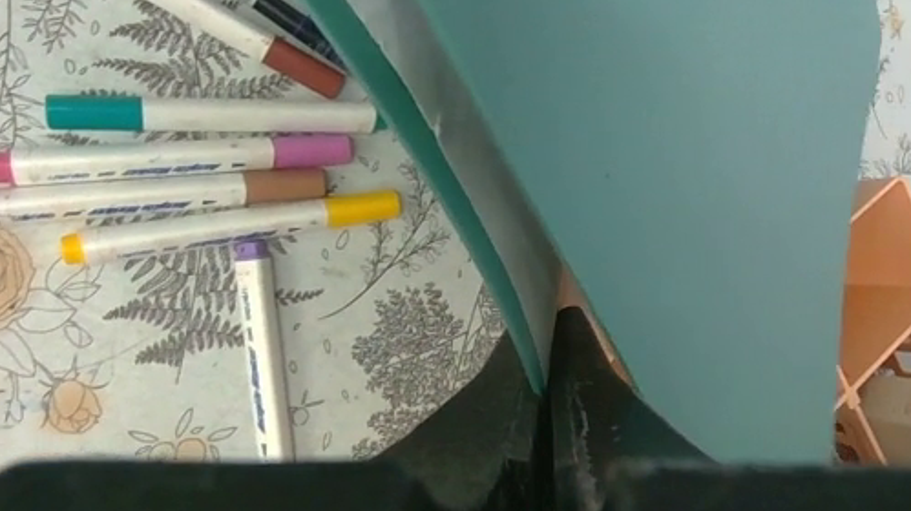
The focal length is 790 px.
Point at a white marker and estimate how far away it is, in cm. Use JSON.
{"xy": [207, 229], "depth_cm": 29.1}
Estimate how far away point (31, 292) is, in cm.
27.3
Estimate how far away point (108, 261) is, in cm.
28.5
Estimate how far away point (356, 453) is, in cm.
32.4
